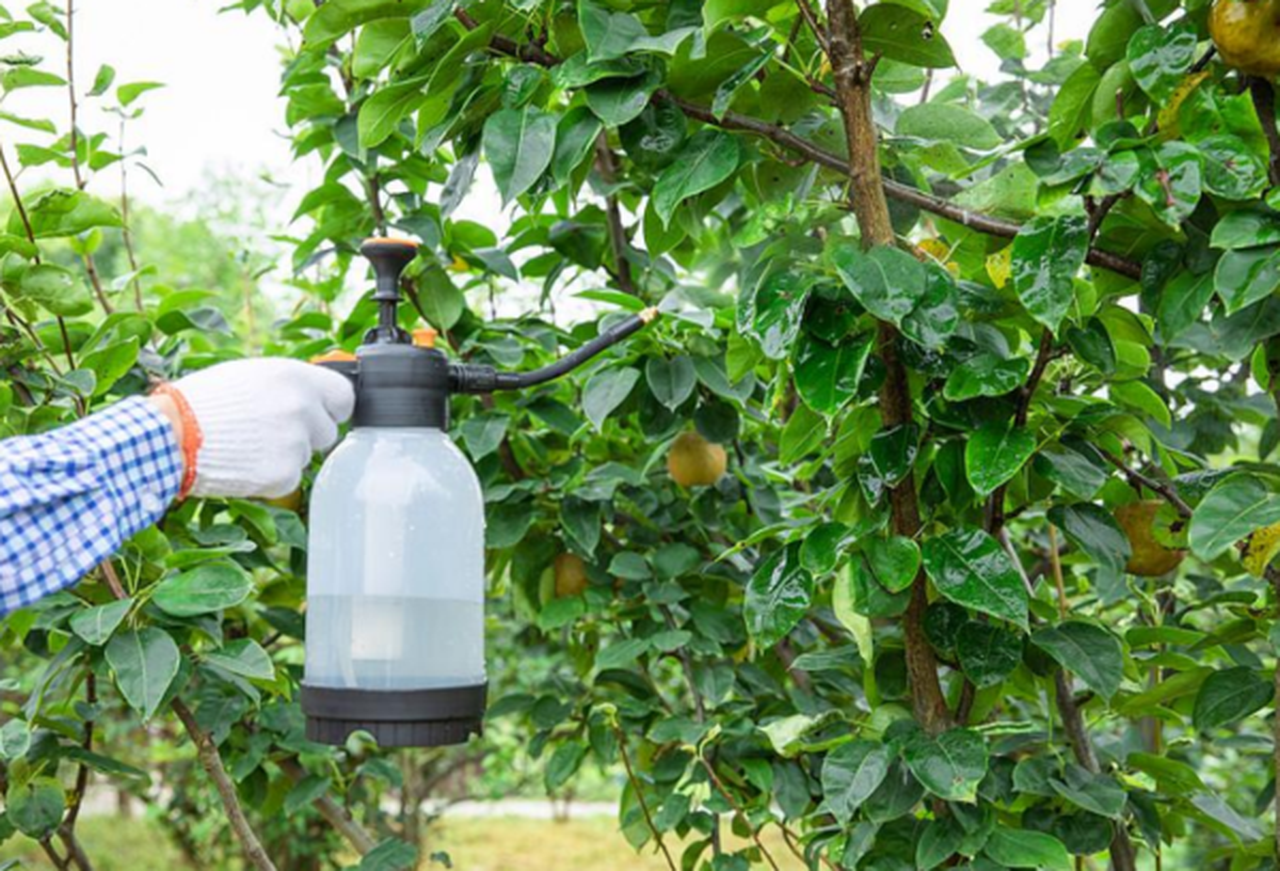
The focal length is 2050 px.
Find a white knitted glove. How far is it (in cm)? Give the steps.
Position in the image: (263, 423)
Edges: (197, 455), (348, 383)
Span in pixels = √((348 - 197)² + (455 - 383)²) = 167 px
True span ≈ 10.3 cm
Depth = focal length · true span / span in pixels = 2050 · 10.3 / 167 = 126.4 cm
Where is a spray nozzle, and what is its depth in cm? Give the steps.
Position in the image: (547, 372)
Edges: (453, 391), (656, 317)
Span in pixels = √((656 - 453)² + (391 - 317)²) = 216 px
True span ≈ 14.2 cm
Depth = focal length · true span / span in pixels = 2050 · 14.2 / 216 = 134.8 cm
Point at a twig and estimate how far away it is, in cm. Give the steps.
Position in the image: (820, 159)
Edges: (461, 18), (1140, 274)
Span in pixels = √((1140 - 461)² + (274 - 18)²) = 726 px
True span ≈ 49.2 cm
Depth = focal length · true span / span in pixels = 2050 · 49.2 / 726 = 138.9 cm
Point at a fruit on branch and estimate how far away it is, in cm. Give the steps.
Position in the image: (1146, 541)
Edges: (1131, 502), (1159, 575)
Span in pixels = √((1159 - 1131)² + (575 - 502)²) = 78 px
True span ≈ 6.0 cm
Depth = focal length · true span / span in pixels = 2050 · 6.0 / 78 = 157.7 cm
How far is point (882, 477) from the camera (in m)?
1.35
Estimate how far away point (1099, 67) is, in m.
1.38
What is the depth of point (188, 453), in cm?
126.6
